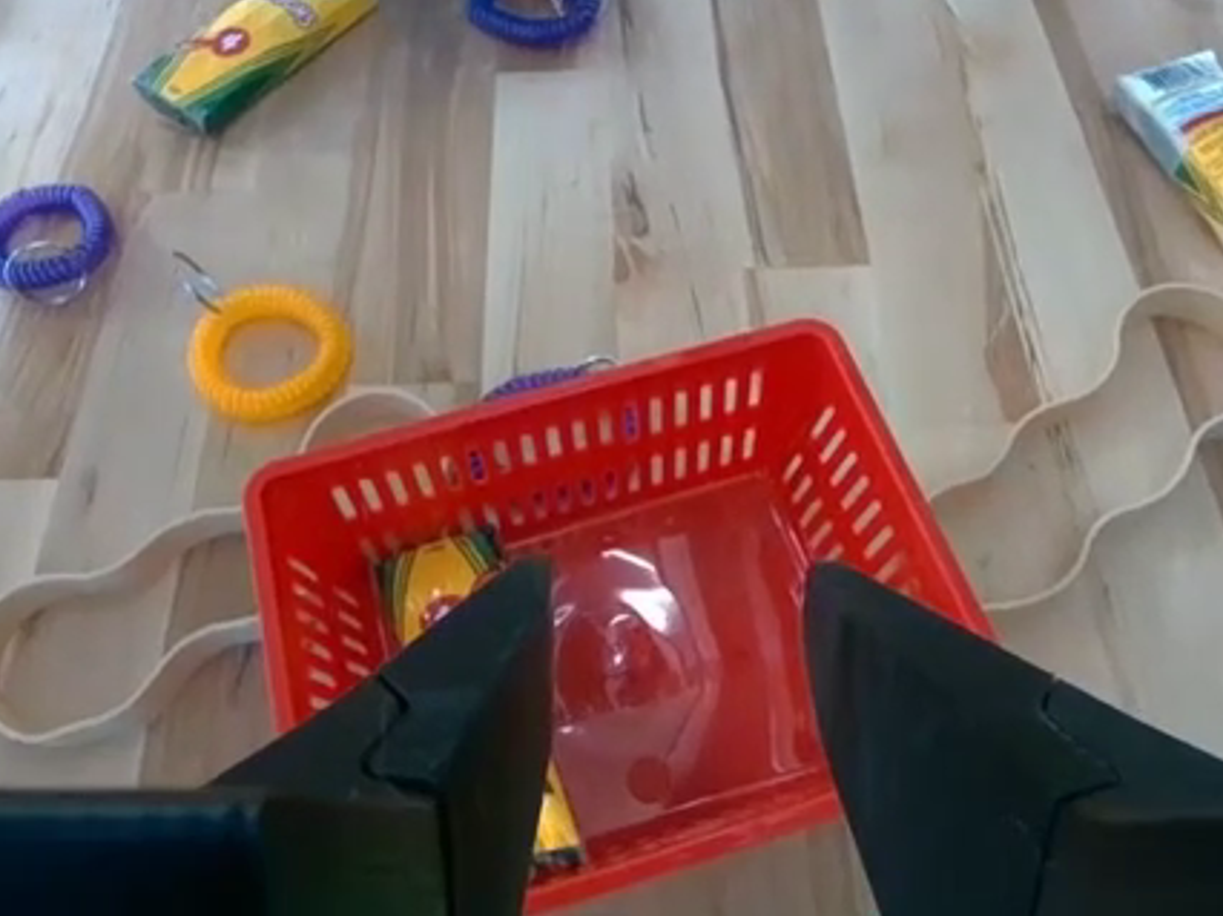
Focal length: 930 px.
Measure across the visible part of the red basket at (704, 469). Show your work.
Real size: about 11.3 cm
Edge pixels: (552, 390), (686, 862)
Size in pixels = sqrt((686 - 552)^2 + (862 - 390)^2) = 491 px
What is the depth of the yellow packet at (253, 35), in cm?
36.4
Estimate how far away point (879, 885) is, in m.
0.09
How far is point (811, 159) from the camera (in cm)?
34.3
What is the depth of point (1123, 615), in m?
0.26
